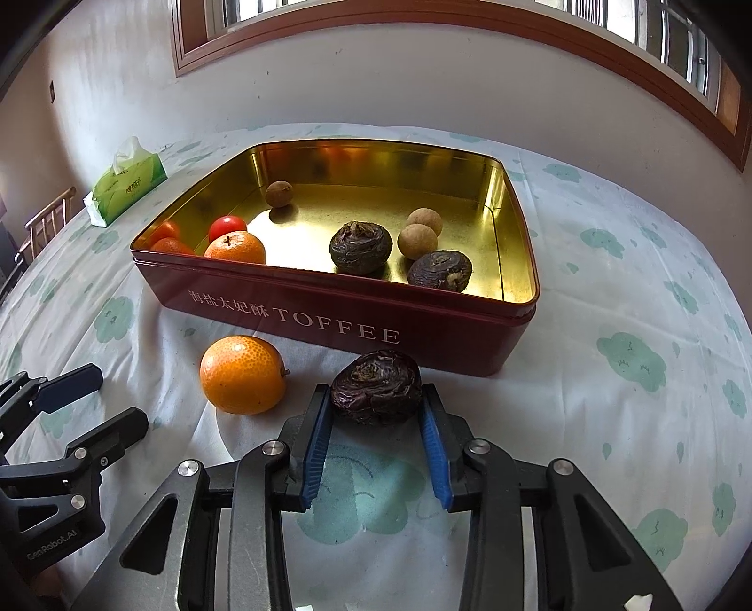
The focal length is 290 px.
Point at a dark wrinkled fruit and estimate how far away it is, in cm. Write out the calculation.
Pixel: (379, 389)
Endpoints: (331, 387), (421, 387)
Apparent size = 421 − 331 = 90 px
True size ≈ 3.5 cm
Depth = focal length × true size / apparent size = 290 × 3.5 / 90 = 11.3 cm
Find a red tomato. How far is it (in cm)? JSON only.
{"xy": [223, 225], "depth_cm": 17.9}
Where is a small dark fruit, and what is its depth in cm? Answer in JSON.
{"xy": [447, 270], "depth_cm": 14.6}
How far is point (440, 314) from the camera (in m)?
0.109
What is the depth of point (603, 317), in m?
0.158
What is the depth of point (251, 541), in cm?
4.3
